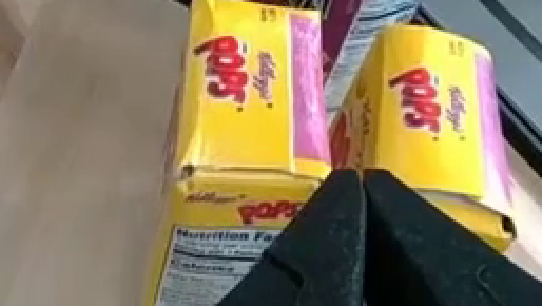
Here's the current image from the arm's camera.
point [540, 20] range from camera:
224.0 cm
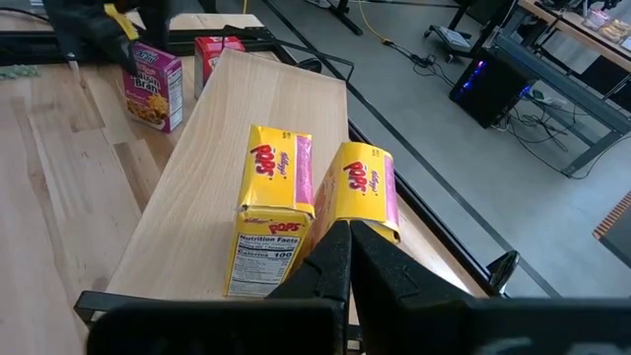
point [607, 73] range from camera:
260.3 cm
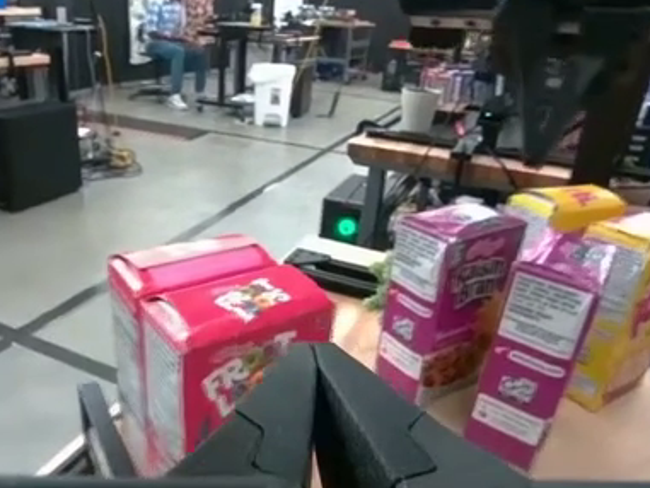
point [330, 151] range from camera:
514.3 cm
